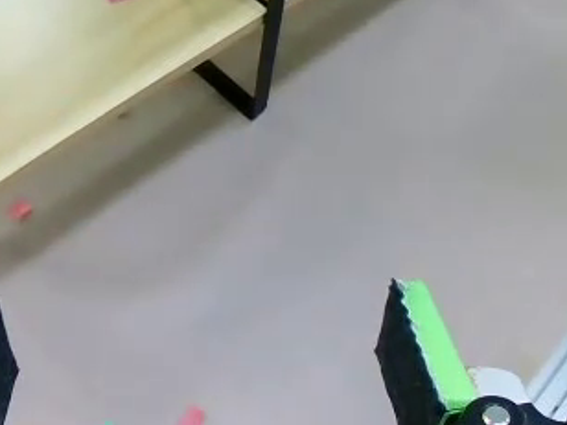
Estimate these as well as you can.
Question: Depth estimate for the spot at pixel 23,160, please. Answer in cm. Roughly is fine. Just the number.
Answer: 47

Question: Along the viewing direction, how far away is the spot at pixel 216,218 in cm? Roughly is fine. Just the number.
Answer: 65

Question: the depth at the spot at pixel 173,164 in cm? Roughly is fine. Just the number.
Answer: 67

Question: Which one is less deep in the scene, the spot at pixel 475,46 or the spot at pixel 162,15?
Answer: spot at pixel 162,15

